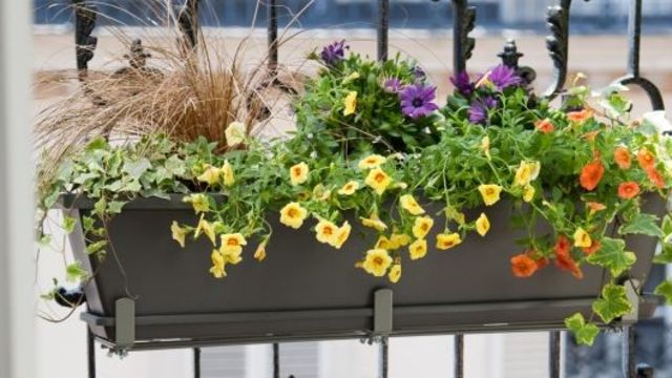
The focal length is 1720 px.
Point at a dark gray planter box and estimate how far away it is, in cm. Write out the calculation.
Location: (318, 284)
Opposite edges: (91, 284), (642, 279)
Size in pixels = sqrt((642 - 91)^2 + (284 - 279)^2) = 551 px
Physical size ≈ 73.6 cm
Depth = focal length * physical size / size in pixels = 1720 * 73.6 / 551 = 229.7 cm
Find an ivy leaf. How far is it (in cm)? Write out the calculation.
Location: (613, 256)
Opposite edges: (591, 254), (634, 261)
Size in pixels = sqrt((634 - 591)^2 + (261 - 254)^2) = 44 px
Physical size ≈ 5.8 cm
Depth = focal length * physical size / size in pixels = 1720 * 5.8 / 44 = 226.7 cm
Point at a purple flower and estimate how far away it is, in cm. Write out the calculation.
Location: (418, 100)
Opposite edges: (401, 105), (436, 96)
Size in pixels = sqrt((436 - 401)^2 + (105 - 96)^2) = 36 px
Physical size ≈ 4.8 cm
Depth = focal length * physical size / size in pixels = 1720 * 4.8 / 36 = 229.3 cm
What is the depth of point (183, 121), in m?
2.303
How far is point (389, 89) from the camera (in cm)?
231.5
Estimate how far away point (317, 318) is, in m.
2.319
